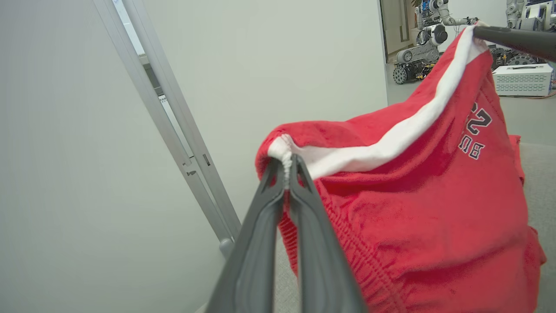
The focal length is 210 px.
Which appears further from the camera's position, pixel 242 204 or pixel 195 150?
pixel 242 204

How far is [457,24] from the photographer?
2.36 metres

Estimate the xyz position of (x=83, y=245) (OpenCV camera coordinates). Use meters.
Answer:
(-0.418, 0.210, 0.436)

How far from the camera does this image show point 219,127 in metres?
0.58

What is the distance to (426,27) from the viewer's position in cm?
238.8

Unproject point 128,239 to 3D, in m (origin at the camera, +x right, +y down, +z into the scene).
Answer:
(-0.352, 0.215, 0.488)

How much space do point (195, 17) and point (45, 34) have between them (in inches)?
11.38

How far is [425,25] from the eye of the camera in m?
2.45

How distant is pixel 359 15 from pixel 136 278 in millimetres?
1174

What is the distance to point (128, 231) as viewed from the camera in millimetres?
486

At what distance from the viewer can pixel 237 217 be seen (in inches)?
25.94

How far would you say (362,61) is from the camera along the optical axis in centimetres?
92.5

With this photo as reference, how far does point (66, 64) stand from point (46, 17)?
8.7 cm

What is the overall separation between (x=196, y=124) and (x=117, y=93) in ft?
0.58

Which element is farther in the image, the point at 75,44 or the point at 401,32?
the point at 401,32

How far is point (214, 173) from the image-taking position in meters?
0.59

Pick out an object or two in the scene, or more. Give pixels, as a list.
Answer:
- garment (412, 226)

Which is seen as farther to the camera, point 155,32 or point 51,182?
point 155,32
